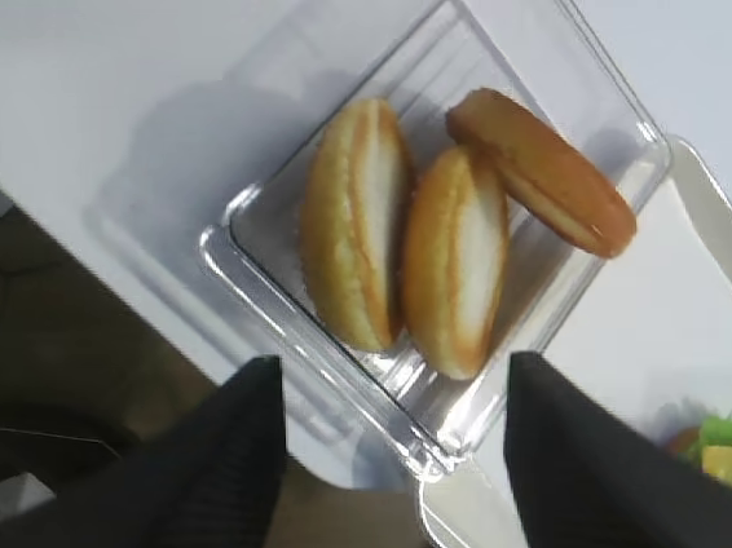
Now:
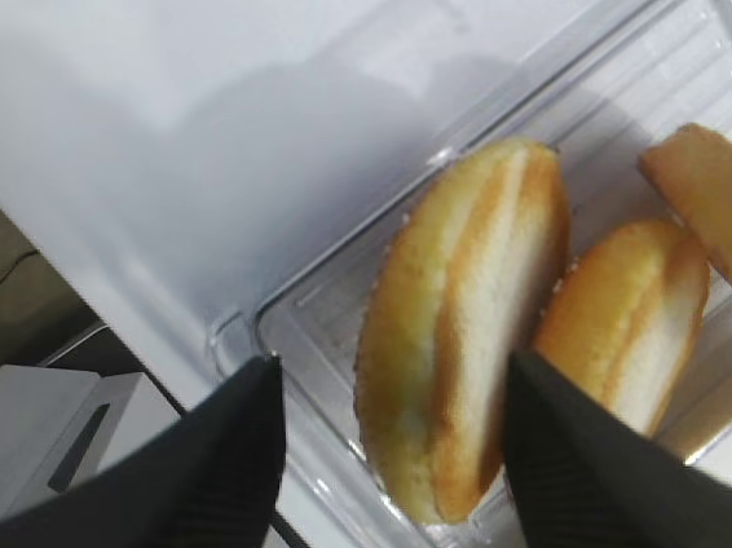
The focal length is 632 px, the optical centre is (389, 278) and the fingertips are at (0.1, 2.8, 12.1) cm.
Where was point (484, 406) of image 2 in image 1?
[383, 259]
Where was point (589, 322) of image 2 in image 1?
[434, 197]
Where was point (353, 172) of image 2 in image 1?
[264, 149]
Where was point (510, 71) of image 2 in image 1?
[355, 78]
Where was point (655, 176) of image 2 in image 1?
[456, 120]
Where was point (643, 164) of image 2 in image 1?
[449, 118]
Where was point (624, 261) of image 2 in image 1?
[446, 164]
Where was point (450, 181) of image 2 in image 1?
[339, 118]
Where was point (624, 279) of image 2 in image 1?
[448, 171]
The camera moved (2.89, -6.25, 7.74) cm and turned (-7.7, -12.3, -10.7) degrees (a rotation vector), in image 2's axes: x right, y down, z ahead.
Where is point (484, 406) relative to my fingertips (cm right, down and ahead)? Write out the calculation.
Match in image 1: (383, 259)
Lens distortion: small
Without the rotation = (383, 259) rotated by (7.7, 12.3, 10.7) degrees = (533, 184)
Disparity in y = 184 − 406 = -222 px
Pixels from centre = 184 − 278 = -94 px
Depth = (focal length × move down − pixels from centre × move ahead) ÷ disparity = (632 × (-6.25) − (-94) × 7.74) ÷ (-222) = (-3950 − (-727.56)) ÷ (-222) = -3222.44 ÷ (-222) = 14.5 cm
Right of the camera = (x − centre x) × depth ÷ focal length = (484 − 389) × 14.5 ÷ 632 = 2.2 cm
Down from the camera = (y − centre y) × depth ÷ focal length = (406 − 278) × 14.5 ÷ 632 = 2.9 cm
From the fingertips = (right, down, depth) − fingertips = (2.2, 2.9, 14.5) − (0.1, 2.8, 12.1) = (2.1, 0.1, 2.4) cm
Between the fingers? no
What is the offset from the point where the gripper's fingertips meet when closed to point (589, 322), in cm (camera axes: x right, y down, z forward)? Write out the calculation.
Match in image 1: (434, 197)
Lens distortion: small
Without the rotation = (434, 197) rotated by (7.7, 12.3, 10.7) degrees = (601, 127)
Disparity in y = 127 − 322 = -195 px
Pixels from centre = 127 − 278 = -151 px
Depth = (focal length × move down − pixels from centre × move ahead) ÷ disparity = (632 × (-6.25) − (-151) × 7.74) ÷ (-195) = (-3950 − (-1168.74)) ÷ (-195) = -2781.26 ÷ (-195) = 14.3 cm
Right of the camera = (x − centre x) × depth ÷ focal length = (589 − 389) × 14.3 ÷ 632 = 4.5 cm
Down from the camera = (y − centre y) × depth ÷ focal length = (322 − 278) × 14.3 ÷ 632 = 1.0 cm
From the fingertips = (right, down, depth) − fingertips = (4.5, 1.0, 14.3) − (0.1, 2.8, 12.1) = (4.4, -1.8, 2.2) cm
Between the fingers? no
